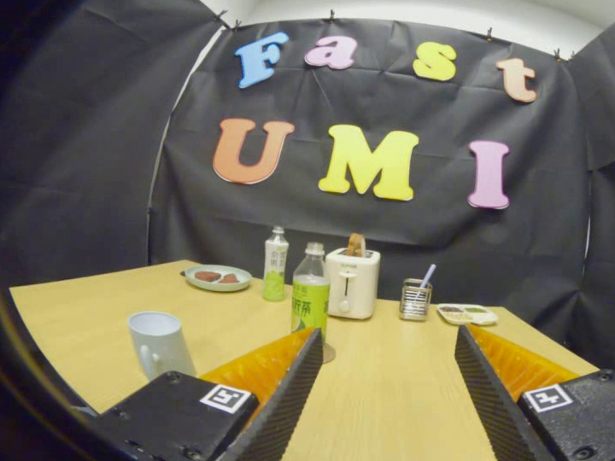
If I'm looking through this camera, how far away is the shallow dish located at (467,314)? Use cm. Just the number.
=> 60.6
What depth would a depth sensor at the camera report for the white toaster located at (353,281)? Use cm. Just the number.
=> 64.5
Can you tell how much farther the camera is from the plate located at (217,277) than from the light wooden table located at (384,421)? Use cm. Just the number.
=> 58.5
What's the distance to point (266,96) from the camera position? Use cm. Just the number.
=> 107.7
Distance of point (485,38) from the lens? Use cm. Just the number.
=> 84.6
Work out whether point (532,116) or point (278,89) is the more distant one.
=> point (278,89)
